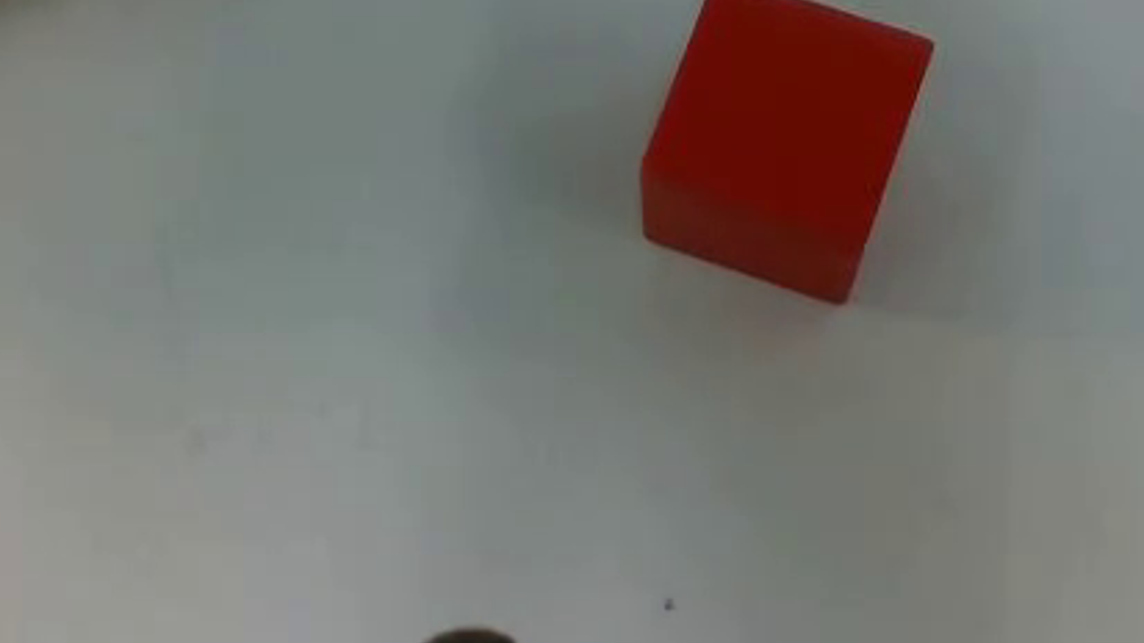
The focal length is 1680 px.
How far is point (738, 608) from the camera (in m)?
0.364
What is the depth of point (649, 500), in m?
0.372
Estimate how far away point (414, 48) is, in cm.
40.7
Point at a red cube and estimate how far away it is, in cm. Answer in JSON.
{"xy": [790, 134], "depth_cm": 34.4}
